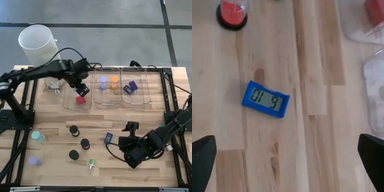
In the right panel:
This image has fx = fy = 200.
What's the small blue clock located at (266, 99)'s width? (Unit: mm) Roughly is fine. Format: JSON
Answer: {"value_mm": 34}
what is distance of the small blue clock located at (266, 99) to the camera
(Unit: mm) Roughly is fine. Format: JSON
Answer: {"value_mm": 279}
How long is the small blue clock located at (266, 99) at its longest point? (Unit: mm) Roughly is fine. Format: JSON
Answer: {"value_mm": 64}
